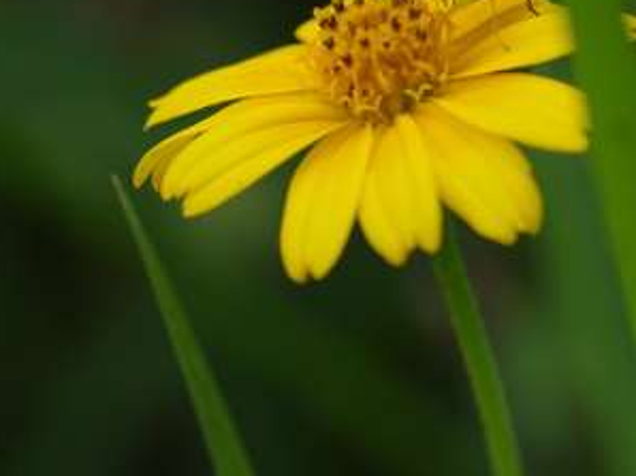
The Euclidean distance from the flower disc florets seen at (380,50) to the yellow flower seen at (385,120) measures 0.5 centimetres.
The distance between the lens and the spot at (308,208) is 10.0 centimetres.
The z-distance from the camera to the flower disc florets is 11.5 centimetres.
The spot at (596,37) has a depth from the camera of 8.5 centimetres.
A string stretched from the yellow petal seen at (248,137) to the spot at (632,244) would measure 2.7 centimetres.
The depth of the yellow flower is 11.3 centimetres.
